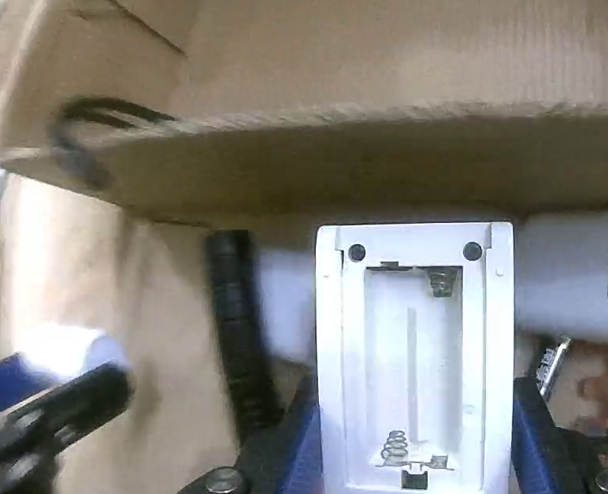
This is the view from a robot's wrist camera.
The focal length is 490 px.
| the spot at pixel (339, 248) → the spot at pixel (350, 299) length (centimeters) | 1.2 |
| the spot at pixel (478, 213) → the spot at pixel (466, 358) length (centimeters) | 5.9 |
| the spot at pixel (525, 432) → the spot at pixel (595, 354) length (centimeters) | 6.5 |
| depth of the spot at pixel (478, 213) (centimeters) | 14.3 |
| foreground pick, the spot at pixel (364, 445) vs the spot at pixel (595, 354) | spot at pixel (364, 445) |
| sensor-to-spot at pixel (350, 299) distance (centimeters) | 11.2 |
| the spot at pixel (339, 248) camera distance (centimeters) | 11.5 |
